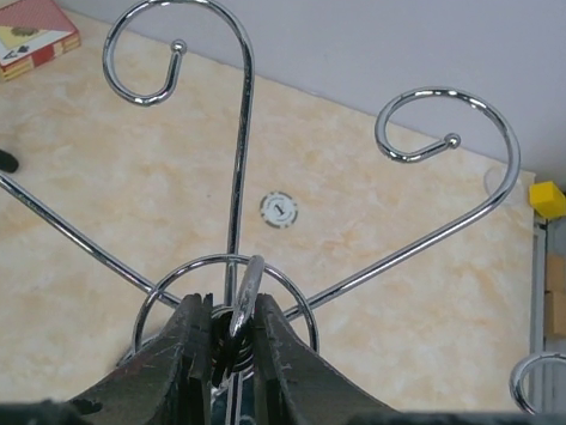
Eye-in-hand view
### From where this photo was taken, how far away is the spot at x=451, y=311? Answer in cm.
55.8 cm

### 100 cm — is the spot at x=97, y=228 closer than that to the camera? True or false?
True

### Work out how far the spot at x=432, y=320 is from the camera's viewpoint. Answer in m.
0.548 m

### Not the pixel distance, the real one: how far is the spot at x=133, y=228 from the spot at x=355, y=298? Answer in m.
0.234 m

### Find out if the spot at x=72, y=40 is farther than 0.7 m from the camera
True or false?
False

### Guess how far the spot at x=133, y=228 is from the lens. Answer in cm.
49.3 cm

